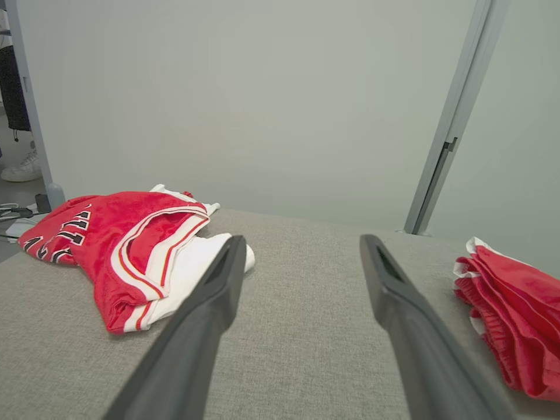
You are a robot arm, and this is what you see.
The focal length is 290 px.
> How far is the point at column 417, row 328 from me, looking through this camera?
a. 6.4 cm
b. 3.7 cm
a
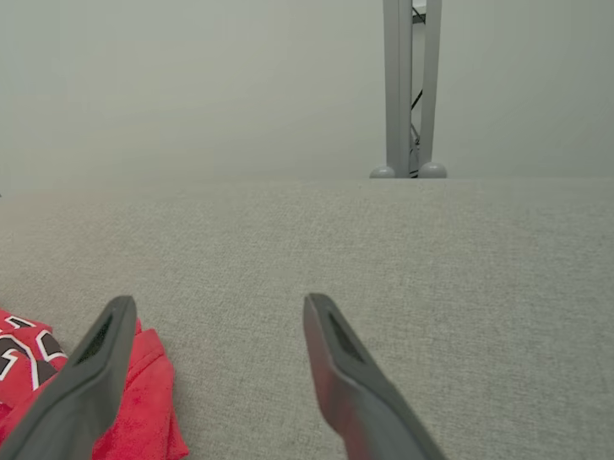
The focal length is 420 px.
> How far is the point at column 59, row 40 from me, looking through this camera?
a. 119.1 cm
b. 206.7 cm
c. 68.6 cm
c
